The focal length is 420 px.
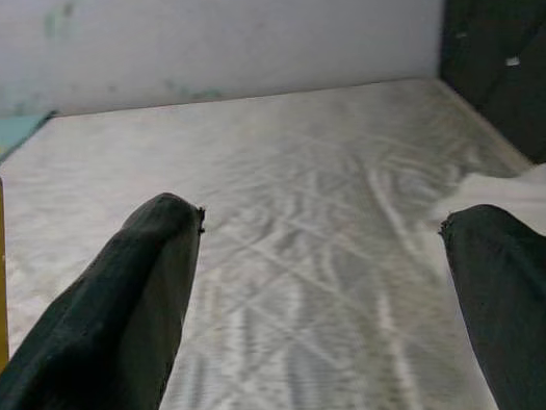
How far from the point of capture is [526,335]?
6.9 centimetres

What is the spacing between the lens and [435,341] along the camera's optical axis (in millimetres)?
541

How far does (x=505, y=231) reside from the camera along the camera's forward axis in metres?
0.079

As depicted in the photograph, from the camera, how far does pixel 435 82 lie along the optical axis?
1.210 metres

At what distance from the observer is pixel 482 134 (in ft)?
3.095

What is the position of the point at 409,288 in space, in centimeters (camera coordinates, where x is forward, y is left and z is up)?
(61.8, -20.0, -12.3)

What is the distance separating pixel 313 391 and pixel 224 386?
0.359 ft

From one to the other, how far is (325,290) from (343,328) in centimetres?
7.2

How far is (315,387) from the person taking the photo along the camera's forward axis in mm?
508

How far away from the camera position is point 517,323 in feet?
0.235

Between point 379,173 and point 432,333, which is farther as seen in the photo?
point 379,173

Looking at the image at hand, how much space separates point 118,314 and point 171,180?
3.006 ft

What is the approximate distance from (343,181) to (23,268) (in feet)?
2.012

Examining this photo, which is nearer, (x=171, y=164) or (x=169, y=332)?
(x=169, y=332)

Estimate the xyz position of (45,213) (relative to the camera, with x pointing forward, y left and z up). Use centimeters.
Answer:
(90.6, 47.6, -1.9)

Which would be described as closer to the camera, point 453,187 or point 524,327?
point 524,327

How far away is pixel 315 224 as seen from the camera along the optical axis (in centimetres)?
76.2

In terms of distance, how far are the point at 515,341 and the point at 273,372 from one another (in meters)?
0.496

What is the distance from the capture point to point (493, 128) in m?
0.951

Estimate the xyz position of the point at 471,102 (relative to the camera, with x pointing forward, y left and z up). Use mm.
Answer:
(1050, -501, 258)

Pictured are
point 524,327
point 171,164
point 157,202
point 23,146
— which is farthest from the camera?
point 23,146

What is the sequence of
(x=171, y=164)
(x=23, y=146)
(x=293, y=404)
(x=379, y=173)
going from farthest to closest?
(x=23, y=146)
(x=171, y=164)
(x=379, y=173)
(x=293, y=404)

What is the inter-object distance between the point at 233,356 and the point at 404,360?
8.52 inches
